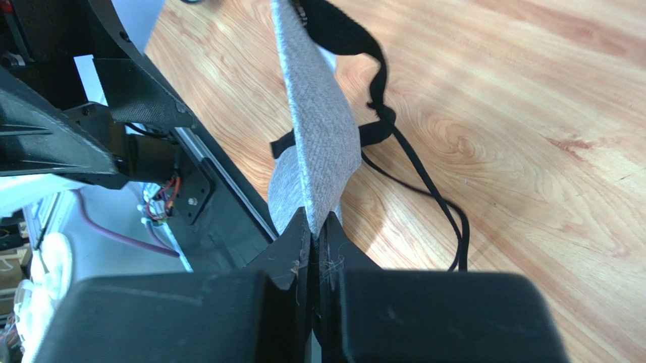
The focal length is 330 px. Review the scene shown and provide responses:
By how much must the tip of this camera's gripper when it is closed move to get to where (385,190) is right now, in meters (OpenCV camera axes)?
(0.058, -0.009, 0.131)

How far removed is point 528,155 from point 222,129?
13.30 inches

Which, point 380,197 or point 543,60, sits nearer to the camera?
point 543,60

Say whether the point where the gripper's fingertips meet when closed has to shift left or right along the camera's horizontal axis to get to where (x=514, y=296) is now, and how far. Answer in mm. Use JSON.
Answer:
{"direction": "right", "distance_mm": 20}

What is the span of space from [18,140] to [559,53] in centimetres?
33.8

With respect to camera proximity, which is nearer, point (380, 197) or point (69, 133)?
point (69, 133)

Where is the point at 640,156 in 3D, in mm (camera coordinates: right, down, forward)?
(188, -14, 189)

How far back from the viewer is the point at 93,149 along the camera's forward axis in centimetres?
17.7

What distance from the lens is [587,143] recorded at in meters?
0.203

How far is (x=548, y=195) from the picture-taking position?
21.2 cm

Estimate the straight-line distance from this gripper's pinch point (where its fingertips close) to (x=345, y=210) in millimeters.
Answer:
154

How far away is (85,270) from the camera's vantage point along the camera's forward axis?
0.628 m

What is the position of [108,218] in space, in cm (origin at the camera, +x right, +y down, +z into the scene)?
(-38.3, 6.9, 58.7)

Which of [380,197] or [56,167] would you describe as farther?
[380,197]

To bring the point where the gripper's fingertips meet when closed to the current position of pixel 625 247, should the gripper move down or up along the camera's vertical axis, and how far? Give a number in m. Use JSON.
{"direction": "down", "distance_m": 0.022}

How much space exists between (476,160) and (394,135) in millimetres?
69

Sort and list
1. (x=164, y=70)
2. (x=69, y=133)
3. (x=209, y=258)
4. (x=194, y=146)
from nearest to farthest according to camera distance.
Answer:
(x=69, y=133)
(x=209, y=258)
(x=194, y=146)
(x=164, y=70)

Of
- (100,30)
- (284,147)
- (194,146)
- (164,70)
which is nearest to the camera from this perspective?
(100,30)

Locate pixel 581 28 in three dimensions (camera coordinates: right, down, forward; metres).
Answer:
(0.172, -0.099, 0.210)

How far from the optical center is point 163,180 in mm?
442

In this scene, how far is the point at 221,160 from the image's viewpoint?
41.7cm

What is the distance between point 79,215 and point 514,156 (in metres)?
0.752

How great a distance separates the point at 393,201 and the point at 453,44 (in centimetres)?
13.5

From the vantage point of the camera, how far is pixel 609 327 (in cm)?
19.0

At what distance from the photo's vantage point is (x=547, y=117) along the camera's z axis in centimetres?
21.7

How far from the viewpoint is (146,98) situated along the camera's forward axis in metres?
0.241

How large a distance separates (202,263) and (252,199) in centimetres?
11.5
